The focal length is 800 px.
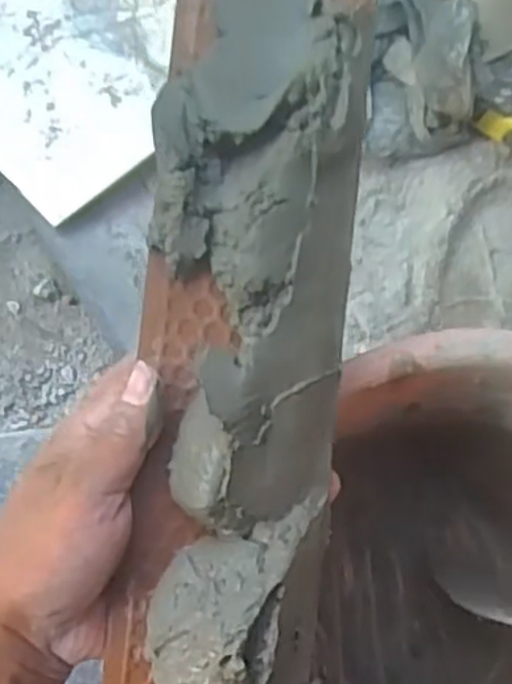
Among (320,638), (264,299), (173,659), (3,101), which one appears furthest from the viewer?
(3,101)

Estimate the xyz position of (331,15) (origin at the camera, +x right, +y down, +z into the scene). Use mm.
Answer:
(31, -133, 342)

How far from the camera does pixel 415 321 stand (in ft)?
2.117

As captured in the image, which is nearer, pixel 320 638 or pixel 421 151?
pixel 320 638

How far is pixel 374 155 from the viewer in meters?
0.678

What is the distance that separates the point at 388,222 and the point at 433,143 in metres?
0.074

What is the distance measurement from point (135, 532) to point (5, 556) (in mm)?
51

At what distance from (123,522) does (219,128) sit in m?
0.156

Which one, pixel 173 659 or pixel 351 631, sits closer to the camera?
pixel 173 659

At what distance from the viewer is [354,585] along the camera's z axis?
52.7 cm

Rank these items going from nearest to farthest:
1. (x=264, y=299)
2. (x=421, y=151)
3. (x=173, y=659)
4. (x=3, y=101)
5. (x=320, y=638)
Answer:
(x=173, y=659)
(x=264, y=299)
(x=320, y=638)
(x=3, y=101)
(x=421, y=151)

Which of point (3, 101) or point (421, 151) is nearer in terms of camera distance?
point (3, 101)

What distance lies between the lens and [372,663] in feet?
1.694

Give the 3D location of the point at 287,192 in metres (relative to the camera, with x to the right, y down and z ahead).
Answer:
(0.012, -0.057, 0.312)

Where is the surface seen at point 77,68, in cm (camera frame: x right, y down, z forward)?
(-14.0, -21.3, 64.5)

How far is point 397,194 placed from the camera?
68.4 cm

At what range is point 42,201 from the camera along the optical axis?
1.959ft

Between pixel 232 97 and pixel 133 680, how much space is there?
23.3 centimetres

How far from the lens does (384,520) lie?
53.6 cm

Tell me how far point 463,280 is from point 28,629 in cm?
48.8

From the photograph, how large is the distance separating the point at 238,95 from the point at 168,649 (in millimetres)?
215

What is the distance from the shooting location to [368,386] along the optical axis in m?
0.367

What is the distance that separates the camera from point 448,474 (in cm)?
54.1
